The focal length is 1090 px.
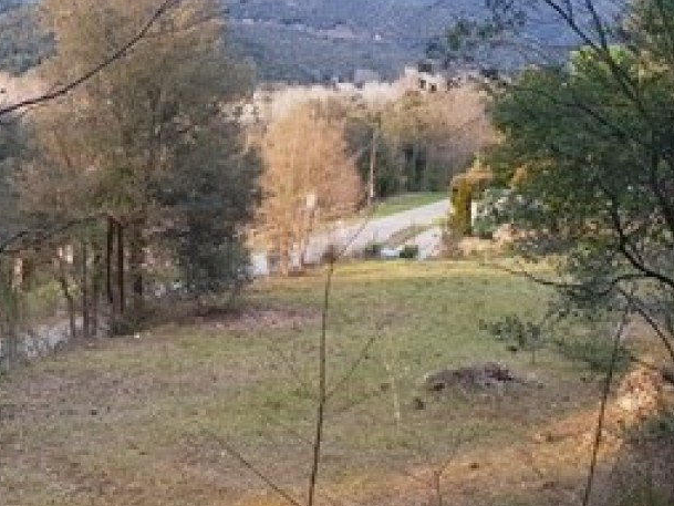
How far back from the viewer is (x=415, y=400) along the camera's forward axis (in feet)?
47.0

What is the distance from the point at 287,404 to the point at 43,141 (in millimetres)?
7851

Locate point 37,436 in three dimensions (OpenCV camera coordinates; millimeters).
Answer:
(-3451, 2118, 12111)

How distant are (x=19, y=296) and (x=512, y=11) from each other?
33.9 feet

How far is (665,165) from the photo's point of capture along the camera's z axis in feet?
27.1

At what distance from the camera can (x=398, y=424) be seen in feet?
43.4

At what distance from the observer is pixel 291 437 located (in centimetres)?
1266

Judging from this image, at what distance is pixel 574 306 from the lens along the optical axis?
26.1 feet

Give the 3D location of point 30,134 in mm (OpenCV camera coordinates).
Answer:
(-5775, -2254, 20058)

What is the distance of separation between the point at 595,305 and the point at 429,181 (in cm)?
2580

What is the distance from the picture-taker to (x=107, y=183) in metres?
19.3

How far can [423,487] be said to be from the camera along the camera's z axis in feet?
34.4

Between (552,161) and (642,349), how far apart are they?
13.0 feet

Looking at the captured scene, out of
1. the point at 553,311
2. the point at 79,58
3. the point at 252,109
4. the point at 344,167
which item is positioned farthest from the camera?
the point at 344,167

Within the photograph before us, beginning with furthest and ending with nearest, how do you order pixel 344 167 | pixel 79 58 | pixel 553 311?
pixel 344 167, pixel 79 58, pixel 553 311

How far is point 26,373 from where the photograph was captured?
15913 mm

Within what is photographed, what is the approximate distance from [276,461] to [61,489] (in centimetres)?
243

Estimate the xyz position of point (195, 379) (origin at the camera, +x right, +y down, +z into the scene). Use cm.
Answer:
(-209, 186, 1588)

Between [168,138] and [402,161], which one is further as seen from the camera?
[402,161]

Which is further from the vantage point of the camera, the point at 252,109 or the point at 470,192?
the point at 470,192

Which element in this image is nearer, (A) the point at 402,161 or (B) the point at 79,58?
(B) the point at 79,58

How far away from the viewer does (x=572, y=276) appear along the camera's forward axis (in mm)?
9064

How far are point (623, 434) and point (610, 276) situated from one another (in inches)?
93.3
